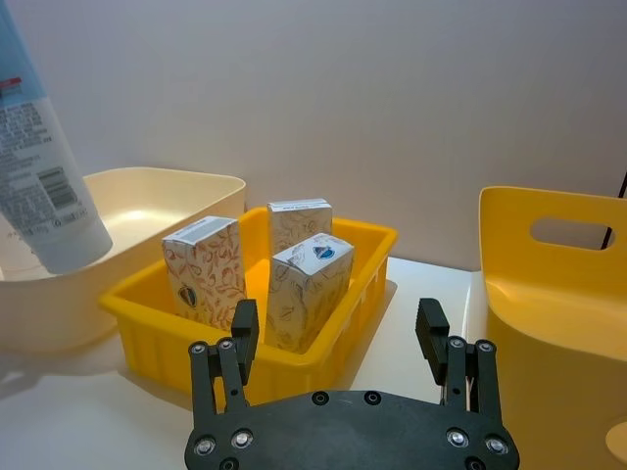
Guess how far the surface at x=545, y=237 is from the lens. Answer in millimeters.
Approx. 442 millimeters.
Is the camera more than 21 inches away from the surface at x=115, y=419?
No.
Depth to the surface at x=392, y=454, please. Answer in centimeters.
Approx. 10.4 centimeters.
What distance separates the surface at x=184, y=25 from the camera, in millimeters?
Approx. 524 millimeters.
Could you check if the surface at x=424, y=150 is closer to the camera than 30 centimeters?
No.
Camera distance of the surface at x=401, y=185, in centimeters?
Approx. 48.9 centimeters.
